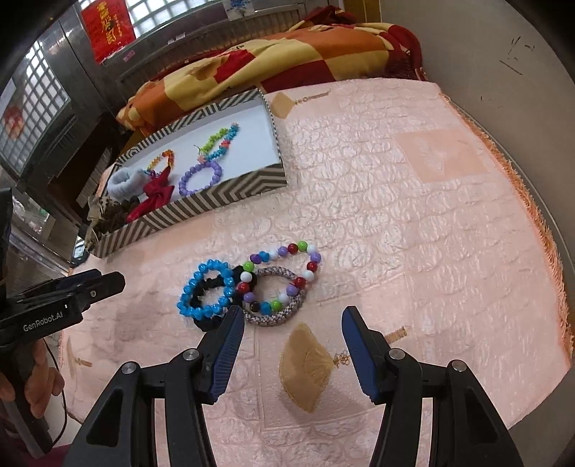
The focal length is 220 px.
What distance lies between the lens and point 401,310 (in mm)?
160

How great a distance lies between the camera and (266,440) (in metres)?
0.131

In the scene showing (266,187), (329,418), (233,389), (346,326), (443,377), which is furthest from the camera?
(266,187)

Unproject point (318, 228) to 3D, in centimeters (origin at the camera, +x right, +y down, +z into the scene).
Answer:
(2.7, -2.5, 20.8)

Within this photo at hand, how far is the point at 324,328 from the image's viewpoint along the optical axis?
167 mm

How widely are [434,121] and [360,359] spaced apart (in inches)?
14.55

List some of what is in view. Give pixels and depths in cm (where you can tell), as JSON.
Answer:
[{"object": "black scrunchie", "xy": [204, 321], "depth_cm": 17.5}, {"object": "striped tray", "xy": [201, 210], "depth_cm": 24.1}, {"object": "woven band", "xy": [283, 310]}, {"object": "multicoloured bead bracelet", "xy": [285, 273]}, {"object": "blue bead bracelet", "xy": [206, 291]}]

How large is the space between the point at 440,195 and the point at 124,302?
39.3cm

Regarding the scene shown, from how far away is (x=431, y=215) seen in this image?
19.1cm

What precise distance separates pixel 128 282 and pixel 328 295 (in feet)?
0.796

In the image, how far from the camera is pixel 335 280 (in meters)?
0.183

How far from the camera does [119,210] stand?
0.266m

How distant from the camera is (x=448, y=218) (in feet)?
0.608

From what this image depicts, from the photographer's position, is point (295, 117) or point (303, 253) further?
point (295, 117)

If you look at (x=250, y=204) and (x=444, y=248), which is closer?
(x=444, y=248)

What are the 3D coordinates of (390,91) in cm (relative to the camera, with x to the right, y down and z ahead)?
(17.9, -29.3, 28.7)

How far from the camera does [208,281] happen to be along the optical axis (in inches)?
7.75

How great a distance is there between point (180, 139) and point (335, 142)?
285mm
